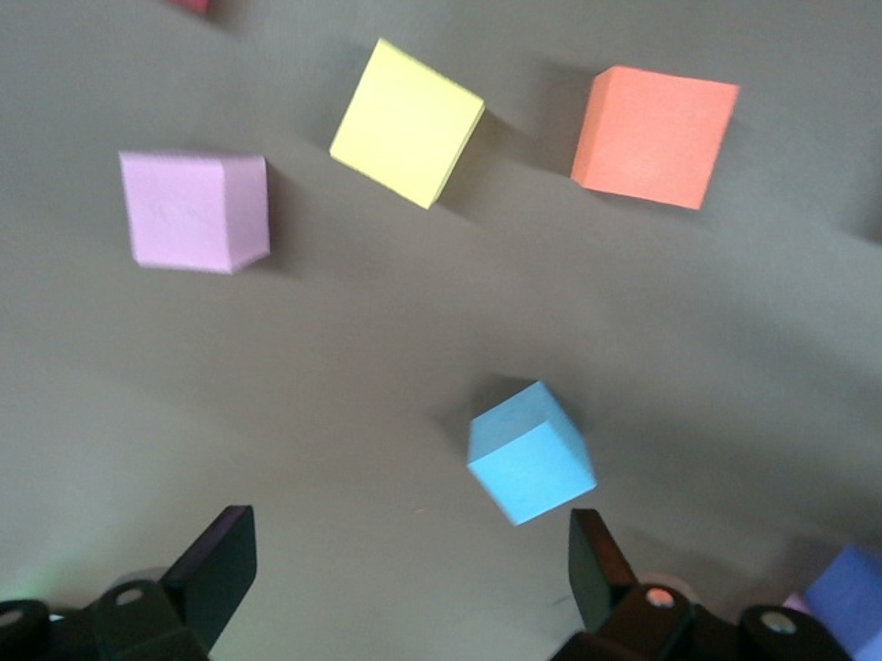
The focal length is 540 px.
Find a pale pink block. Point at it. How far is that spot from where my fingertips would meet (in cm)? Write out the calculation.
Where the fingertips would meet: at (411, 538), depth ≈ 16.4 cm
Pale pink block: at (193, 211), depth ≈ 30.4 cm
Forward = object depth − fingertip depth = 30.4 − 16.4 = 14.0 cm
Right of the fingertips ≈ -13.4 cm
Down from the fingertips ≈ -13.4 cm
Distance = √(forward² + right² + down²) = √(14.0² + (-13.4)² + (-13.4)²) = 23.6 cm
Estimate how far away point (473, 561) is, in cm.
45.7
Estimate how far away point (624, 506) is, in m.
0.423
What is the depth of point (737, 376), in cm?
37.5
